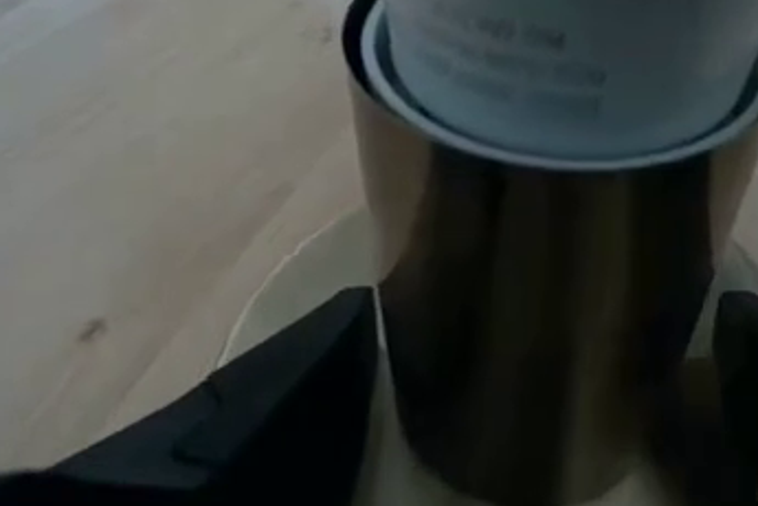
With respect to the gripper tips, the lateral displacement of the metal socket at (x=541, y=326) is 0.3 cm to the left.
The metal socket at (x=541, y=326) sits 8.3 cm from the camera.
